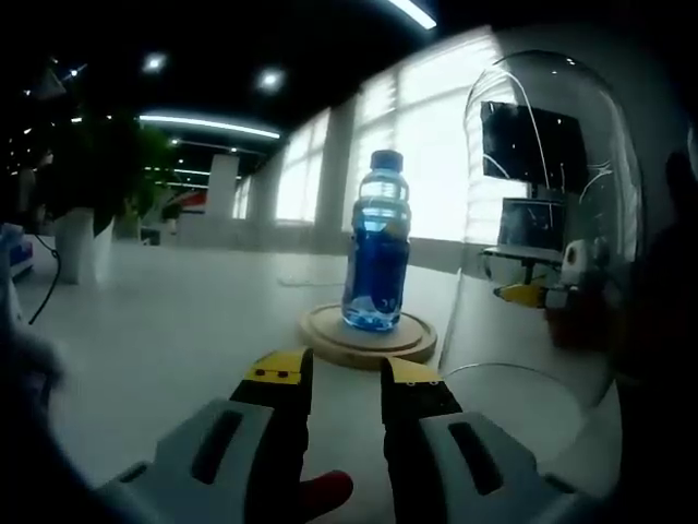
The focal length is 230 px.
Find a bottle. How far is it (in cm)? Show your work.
Pixel: (372, 300)
Edge pixels: (352, 237), (408, 244)
Span in the image = √((408 - 352)² + (244 - 237)²) = 56 px
Physical span ≈ 6.3 cm
Depth = focal length × physical span / span in the image = 230 × 6.3 / 56 = 25.9 cm
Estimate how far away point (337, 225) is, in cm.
251.8
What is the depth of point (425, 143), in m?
1.643
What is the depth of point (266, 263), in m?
0.804
